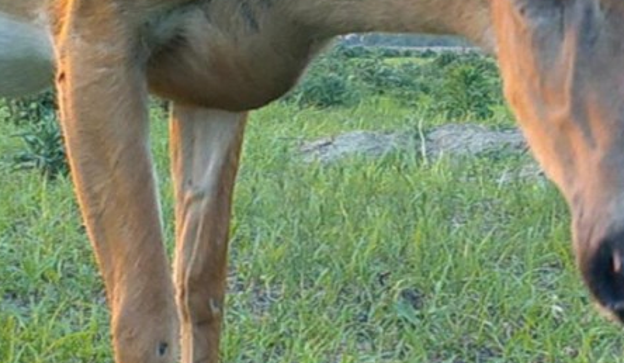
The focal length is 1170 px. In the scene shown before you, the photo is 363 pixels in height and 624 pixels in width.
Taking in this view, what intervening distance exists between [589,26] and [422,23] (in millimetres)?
548

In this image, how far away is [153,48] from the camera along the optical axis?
2.29 meters

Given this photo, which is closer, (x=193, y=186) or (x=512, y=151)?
(x=193, y=186)

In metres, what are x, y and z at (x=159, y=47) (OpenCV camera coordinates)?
(-0.29, -0.26, 2.30)

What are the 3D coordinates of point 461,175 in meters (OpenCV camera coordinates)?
(0.77, -0.03, 5.93)

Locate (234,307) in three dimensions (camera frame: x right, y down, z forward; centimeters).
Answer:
(-26, 42, 393)

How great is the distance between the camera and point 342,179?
221 inches

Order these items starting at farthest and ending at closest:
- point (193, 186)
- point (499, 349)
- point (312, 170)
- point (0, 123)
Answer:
point (0, 123)
point (312, 170)
point (499, 349)
point (193, 186)

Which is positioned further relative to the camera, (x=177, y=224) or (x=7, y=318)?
(x=7, y=318)

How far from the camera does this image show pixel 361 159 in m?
6.45

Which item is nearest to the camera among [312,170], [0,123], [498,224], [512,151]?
[498,224]

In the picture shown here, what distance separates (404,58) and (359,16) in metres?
17.9

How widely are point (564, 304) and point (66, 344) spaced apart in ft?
5.21

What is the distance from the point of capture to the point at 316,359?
130 inches

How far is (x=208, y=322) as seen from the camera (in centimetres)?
280

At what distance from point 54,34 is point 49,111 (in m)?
4.27

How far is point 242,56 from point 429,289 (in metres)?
1.86

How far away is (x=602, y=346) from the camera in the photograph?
343 centimetres

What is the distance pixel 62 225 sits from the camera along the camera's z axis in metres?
4.90

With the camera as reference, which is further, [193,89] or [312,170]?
[312,170]

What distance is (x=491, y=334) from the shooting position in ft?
11.7

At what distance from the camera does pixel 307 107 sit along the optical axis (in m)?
11.4

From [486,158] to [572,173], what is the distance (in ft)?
16.9
